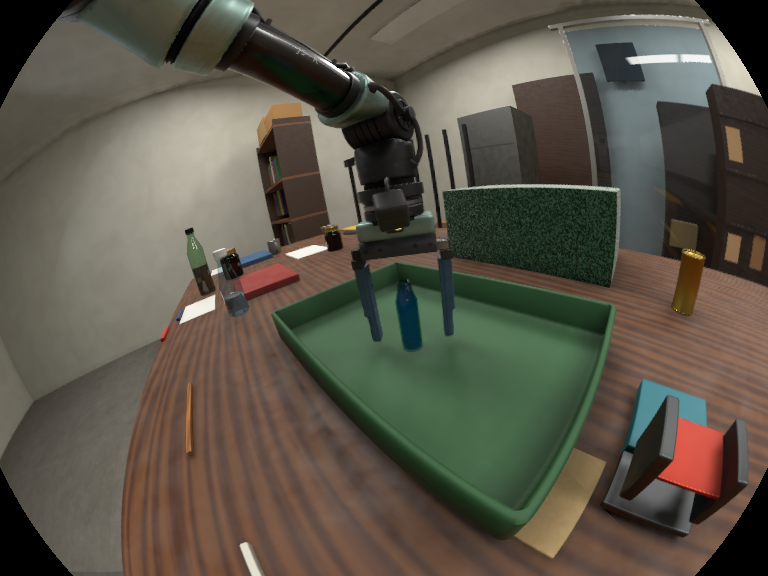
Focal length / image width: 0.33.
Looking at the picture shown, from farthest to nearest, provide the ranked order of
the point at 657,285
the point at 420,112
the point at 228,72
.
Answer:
the point at 420,112, the point at 228,72, the point at 657,285

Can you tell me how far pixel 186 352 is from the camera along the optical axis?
398 mm

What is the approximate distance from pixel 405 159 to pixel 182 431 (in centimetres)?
40.4

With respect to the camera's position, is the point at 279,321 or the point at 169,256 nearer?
the point at 279,321

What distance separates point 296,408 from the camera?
0.824 feet

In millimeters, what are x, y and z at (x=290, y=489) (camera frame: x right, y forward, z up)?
(-78, 156, -168)

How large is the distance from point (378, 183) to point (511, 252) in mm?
407

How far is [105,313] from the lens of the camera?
5.704 feet

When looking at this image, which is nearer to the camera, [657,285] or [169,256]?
[657,285]

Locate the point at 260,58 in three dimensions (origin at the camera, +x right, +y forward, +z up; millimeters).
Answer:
(-79, 102, 146)

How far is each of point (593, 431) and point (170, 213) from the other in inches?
135.40

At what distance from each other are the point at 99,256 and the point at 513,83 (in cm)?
527.1

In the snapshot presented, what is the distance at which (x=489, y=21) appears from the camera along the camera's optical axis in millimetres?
1607

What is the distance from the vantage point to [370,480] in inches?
6.42

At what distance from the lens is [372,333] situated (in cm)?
31.7

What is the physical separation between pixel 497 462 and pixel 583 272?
1.370ft

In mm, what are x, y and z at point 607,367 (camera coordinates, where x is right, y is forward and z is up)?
(254, 201, -90)

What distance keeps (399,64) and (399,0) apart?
5.359 feet

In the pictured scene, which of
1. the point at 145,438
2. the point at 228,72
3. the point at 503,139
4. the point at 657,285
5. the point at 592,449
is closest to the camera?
the point at 592,449

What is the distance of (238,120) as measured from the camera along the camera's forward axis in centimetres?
231.2

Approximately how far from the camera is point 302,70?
0.126 meters

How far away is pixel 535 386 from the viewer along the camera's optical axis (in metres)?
0.209

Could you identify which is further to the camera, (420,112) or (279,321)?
(420,112)
